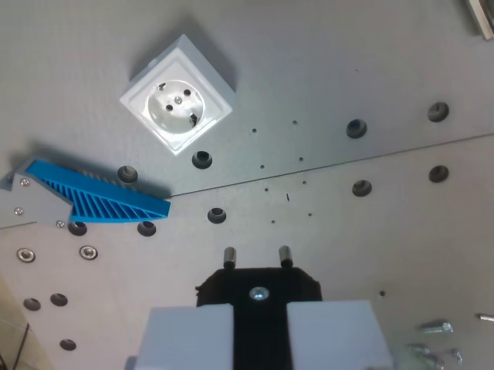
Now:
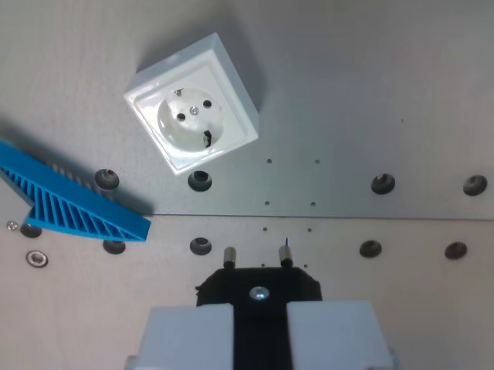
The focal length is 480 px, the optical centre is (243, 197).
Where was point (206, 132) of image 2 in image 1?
[192, 116]
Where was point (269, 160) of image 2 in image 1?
[254, 130]
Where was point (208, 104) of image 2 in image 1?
[188, 92]
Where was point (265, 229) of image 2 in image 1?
[266, 189]
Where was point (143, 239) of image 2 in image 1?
[166, 216]
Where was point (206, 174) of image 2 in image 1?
[207, 153]
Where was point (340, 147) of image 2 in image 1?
[311, 105]
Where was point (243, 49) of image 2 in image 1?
[208, 42]
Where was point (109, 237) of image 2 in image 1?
[138, 219]
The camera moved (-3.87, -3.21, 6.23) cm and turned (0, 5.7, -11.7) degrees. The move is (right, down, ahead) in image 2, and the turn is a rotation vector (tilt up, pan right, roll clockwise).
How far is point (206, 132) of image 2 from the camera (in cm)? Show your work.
Match in image 1: (192, 116)
Lens distortion: small
Without the rotation = (192, 116) rotated by (0, -5.7, 11.7) degrees = (161, 101)
Shift in x = 161 - 206 = -45 px
Pixels from centre = 161 - 243 = -82 px
Depth = (focal length * move right - pixels from centre * move ahead) / shift = (480 * (-3.87) - (-82) * 6.23) / (-45) = (-1857.6 - (-510.86)) / (-45) = -1346.74 / (-45) = 29.9 cm
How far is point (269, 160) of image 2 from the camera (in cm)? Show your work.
Match in image 1: (254, 130)
Lens distortion: small
Without the rotation = (254, 130) rotated by (0, -5.7, 11.7) degrees = (220, 129)
Shift in x = 220 - 269 = -49 px
Pixels from centre = 220 - 243 = -23 px
Depth = (focal length * move right - pixels from centre * move ahead) / shift = (480 * (-3.87) - (-23) * 6.23) / (-49) = (-1857.6 - (-143.29)) / (-49) = -1714.31 / (-49) = 35.0 cm
